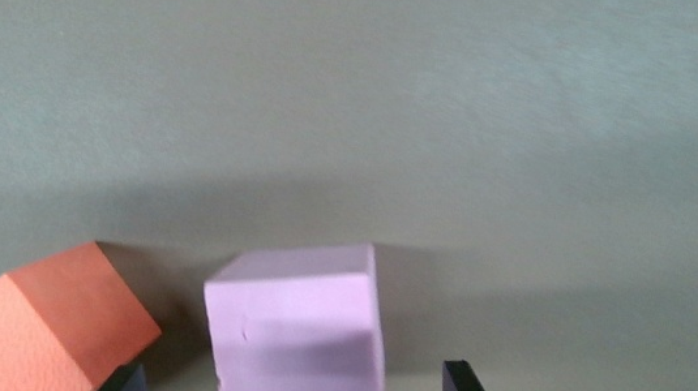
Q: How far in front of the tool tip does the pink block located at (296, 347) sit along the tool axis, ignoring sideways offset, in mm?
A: 27
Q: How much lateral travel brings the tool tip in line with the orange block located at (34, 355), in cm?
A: left: 10.5
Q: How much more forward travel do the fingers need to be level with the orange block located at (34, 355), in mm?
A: 33
